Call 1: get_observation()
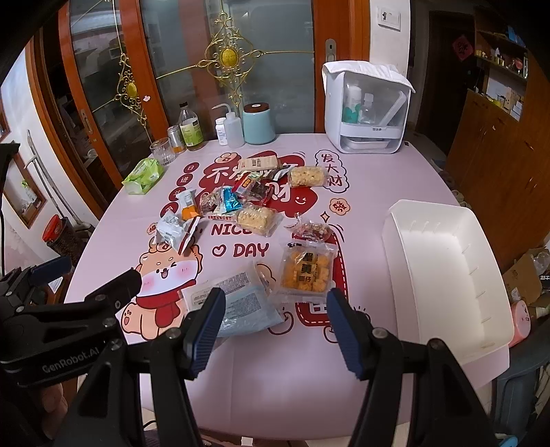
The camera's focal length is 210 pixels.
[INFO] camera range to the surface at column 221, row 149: 69.8 centimetres
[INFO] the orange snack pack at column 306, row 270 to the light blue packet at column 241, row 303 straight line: 11.8 centimetres
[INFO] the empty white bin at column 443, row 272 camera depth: 34.0 centimetres
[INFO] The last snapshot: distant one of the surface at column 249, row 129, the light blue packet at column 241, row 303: The surface at column 249, row 129
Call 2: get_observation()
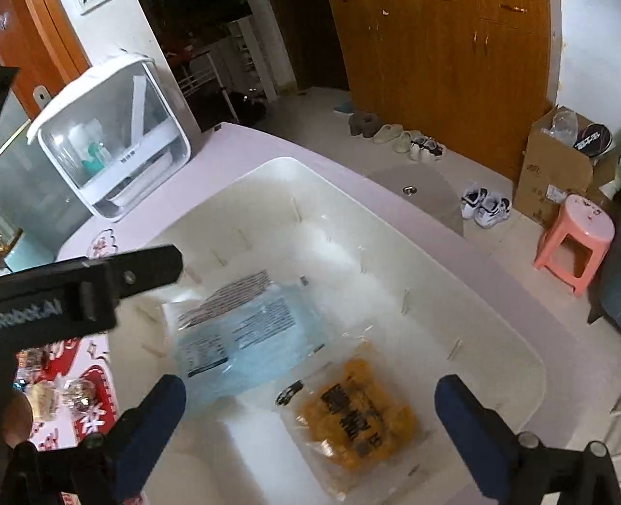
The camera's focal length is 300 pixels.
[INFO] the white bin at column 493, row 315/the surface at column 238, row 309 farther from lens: The surface at column 238, row 309
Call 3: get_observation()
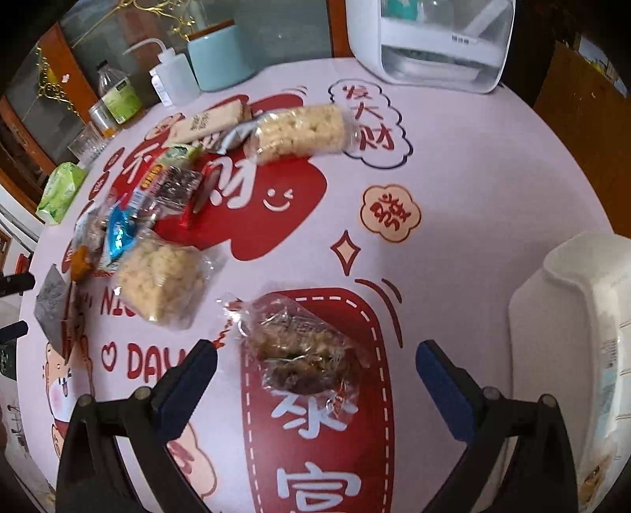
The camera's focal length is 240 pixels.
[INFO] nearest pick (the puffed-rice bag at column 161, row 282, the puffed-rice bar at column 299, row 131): The puffed-rice bag
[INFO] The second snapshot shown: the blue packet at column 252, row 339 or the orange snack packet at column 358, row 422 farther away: The blue packet
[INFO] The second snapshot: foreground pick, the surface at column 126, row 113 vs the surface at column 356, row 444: The surface at column 356, row 444
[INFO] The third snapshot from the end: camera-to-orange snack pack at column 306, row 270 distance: 33.7 centimetres
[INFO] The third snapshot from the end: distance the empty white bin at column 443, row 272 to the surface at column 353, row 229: 23.1 centimetres
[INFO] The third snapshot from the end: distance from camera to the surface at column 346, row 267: 37.7 centimetres
